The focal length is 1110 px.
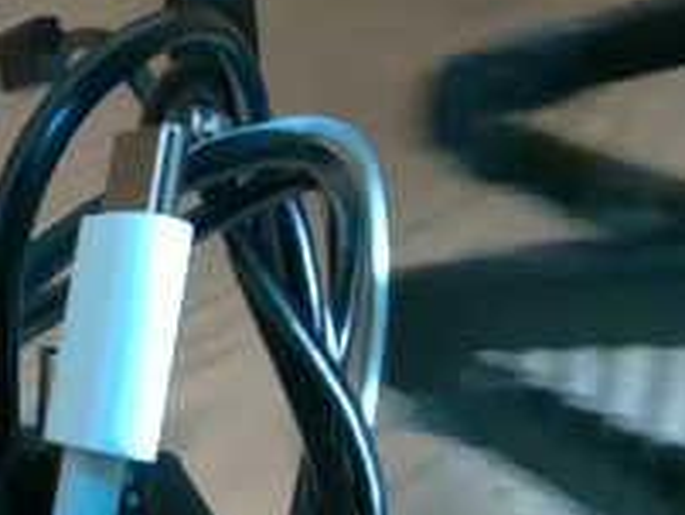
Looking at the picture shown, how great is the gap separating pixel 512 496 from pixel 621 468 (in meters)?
0.39

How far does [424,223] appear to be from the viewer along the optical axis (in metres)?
0.48

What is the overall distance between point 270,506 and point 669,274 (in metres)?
0.32

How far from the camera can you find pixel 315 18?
0.44 m

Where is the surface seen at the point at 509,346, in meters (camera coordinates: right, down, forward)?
(0.017, 0.009, 0.133)

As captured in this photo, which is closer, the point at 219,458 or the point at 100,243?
the point at 100,243

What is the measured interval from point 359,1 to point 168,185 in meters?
0.36

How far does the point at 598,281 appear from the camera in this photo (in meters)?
0.13

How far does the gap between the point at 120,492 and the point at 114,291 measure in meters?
0.02

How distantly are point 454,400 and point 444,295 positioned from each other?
0.01 m

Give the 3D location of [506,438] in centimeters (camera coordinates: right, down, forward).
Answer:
(1.7, 2.0, 13.8)

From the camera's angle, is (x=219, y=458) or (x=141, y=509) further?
(x=219, y=458)

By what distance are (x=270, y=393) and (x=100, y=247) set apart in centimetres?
33.0

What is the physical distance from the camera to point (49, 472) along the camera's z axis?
0.09m

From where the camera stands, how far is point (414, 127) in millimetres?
475

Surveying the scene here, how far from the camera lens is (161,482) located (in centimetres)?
8.7

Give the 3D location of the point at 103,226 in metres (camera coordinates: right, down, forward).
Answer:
(-0.021, -0.003, 0.099)

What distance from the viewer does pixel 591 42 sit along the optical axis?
18.1 centimetres

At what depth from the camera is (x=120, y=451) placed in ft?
0.30

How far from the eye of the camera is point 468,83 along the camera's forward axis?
0.613 ft
